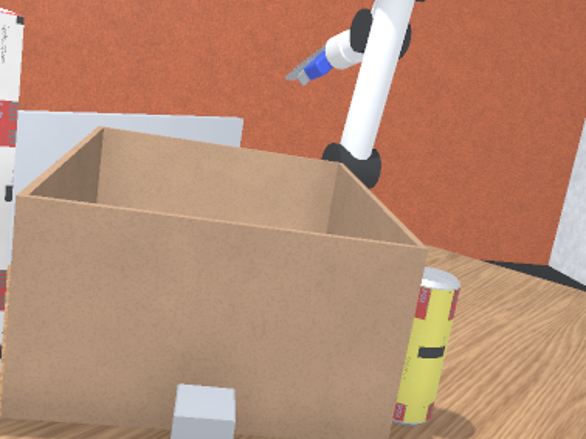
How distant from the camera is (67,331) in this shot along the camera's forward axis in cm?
55.6

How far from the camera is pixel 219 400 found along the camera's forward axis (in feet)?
1.763

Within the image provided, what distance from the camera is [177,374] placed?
1.882 feet

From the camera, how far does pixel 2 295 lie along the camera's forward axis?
1.928 ft

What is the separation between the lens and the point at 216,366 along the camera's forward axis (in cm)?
57.5

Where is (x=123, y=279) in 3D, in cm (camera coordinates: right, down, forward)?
(-12.3, 4.4, 55.2)

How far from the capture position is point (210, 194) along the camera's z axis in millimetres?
943

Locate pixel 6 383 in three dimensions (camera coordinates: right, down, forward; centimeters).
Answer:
(-21.0, 12.1, 56.1)

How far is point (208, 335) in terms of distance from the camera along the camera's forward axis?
569 millimetres

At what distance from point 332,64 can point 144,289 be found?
0.793 m

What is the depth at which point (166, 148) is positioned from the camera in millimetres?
924
